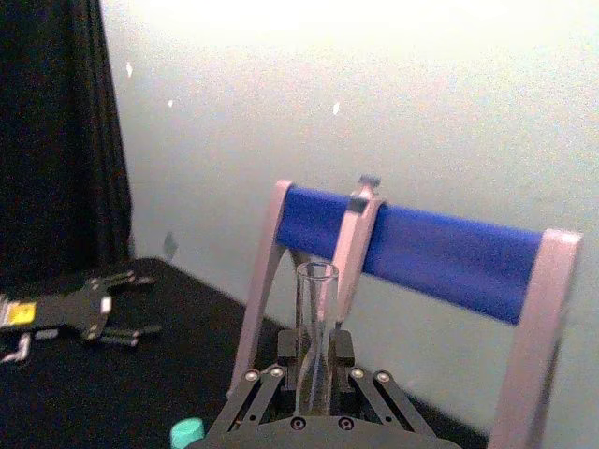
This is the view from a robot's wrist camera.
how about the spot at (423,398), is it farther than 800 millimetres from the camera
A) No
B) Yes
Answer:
A
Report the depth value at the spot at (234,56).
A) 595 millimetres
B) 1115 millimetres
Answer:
A
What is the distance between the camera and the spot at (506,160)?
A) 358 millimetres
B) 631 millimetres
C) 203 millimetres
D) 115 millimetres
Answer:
A
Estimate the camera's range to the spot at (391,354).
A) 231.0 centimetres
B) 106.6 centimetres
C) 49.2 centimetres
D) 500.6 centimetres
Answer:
C
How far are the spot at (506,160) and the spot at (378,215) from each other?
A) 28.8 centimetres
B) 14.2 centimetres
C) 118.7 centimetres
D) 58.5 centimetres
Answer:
B
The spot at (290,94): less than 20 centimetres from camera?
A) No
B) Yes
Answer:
A
